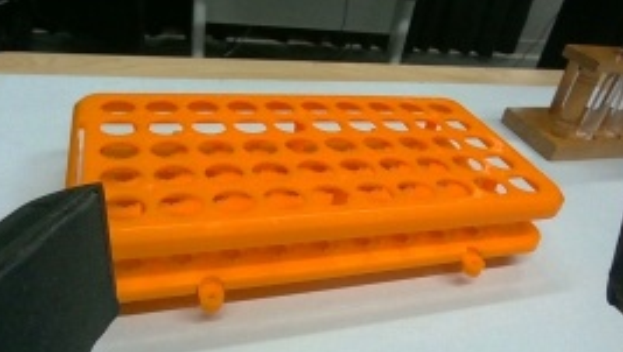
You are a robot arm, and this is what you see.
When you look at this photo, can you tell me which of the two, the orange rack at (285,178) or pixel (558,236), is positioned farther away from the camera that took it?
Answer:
pixel (558,236)
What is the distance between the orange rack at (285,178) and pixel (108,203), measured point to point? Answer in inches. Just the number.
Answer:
3.1
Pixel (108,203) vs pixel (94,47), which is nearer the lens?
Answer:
pixel (108,203)
